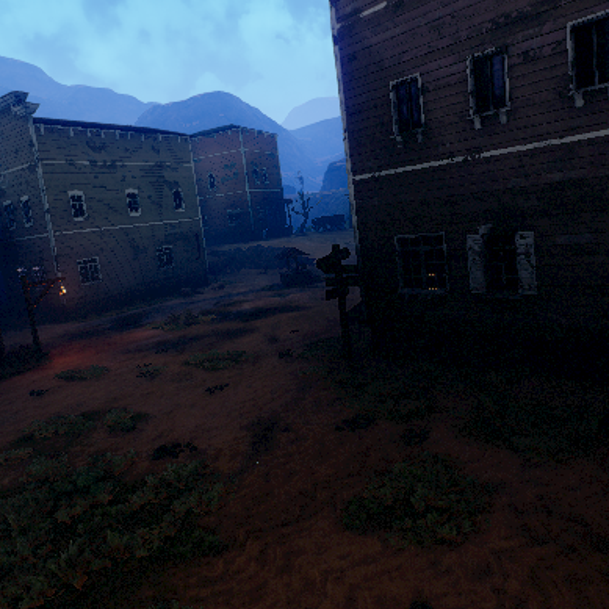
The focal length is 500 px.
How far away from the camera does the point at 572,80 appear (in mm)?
9811

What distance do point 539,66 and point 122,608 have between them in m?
11.6

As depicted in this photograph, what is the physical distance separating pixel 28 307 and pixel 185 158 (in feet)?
68.1

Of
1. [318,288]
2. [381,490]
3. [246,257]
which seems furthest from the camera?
[246,257]

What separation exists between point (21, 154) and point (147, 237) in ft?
29.3

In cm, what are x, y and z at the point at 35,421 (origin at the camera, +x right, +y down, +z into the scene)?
(-665, 286, 1216)

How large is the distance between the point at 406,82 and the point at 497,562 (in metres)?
10.5

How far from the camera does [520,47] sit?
33.8ft

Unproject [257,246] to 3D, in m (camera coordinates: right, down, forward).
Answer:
(-4.21, -5.19, 43.55)

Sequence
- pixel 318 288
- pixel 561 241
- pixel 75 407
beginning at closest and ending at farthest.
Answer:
pixel 561 241
pixel 75 407
pixel 318 288

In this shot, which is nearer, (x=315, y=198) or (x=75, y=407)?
(x=75, y=407)

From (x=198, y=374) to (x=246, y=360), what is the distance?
162 centimetres

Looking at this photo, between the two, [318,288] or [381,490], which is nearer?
[381,490]

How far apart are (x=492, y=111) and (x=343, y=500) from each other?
28.2 feet

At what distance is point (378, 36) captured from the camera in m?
12.4

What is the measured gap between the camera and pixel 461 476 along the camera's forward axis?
7.70 meters

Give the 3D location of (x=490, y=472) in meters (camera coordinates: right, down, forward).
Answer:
(2.76, 2.48, 7.77)

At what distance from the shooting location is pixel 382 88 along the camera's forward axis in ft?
41.3

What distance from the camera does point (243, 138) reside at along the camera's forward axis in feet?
158

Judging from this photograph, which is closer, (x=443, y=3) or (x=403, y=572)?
(x=403, y=572)

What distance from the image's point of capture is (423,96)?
11.9 meters

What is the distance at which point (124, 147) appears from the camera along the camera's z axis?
31.4m

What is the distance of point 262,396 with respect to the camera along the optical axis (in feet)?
39.8
